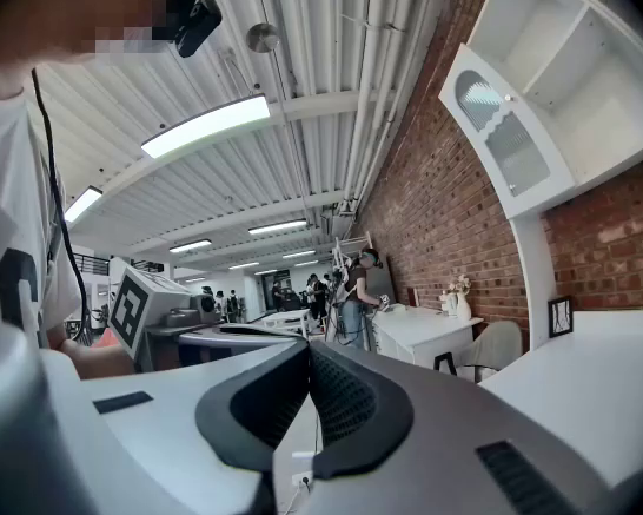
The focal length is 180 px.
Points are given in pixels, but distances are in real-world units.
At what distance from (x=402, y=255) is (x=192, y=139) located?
8.383 ft

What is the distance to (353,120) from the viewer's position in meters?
1.760

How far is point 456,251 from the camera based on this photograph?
118.6cm

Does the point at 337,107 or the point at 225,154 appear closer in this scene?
the point at 337,107

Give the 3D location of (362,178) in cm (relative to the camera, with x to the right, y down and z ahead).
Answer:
(56.3, -107.8, 230.4)

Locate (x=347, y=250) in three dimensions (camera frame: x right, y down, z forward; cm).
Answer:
(50.8, -13.6, 338.8)

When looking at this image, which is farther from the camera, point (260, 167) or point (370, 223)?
point (370, 223)

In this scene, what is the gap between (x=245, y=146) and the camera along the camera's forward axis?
1817 mm

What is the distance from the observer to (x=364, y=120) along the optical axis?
1.359 meters

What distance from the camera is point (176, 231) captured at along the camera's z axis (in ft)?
10.660

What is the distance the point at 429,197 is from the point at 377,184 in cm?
123.3

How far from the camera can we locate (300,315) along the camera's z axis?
116.82 inches

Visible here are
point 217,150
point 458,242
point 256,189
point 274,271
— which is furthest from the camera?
point 274,271

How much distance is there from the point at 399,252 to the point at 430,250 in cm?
68.3

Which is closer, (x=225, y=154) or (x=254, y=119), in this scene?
(x=254, y=119)

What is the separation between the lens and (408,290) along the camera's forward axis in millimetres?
2076

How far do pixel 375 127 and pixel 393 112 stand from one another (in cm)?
22.8

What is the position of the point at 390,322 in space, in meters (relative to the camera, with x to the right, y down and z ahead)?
(0.651, 0.606, 1.572)

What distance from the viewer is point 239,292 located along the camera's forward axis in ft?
13.696

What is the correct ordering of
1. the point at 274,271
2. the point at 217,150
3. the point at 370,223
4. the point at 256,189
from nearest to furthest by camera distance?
1. the point at 217,150
2. the point at 256,189
3. the point at 370,223
4. the point at 274,271

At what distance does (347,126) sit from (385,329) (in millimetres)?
2209

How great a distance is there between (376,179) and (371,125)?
3.112 feet

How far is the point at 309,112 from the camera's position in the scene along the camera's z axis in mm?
1371
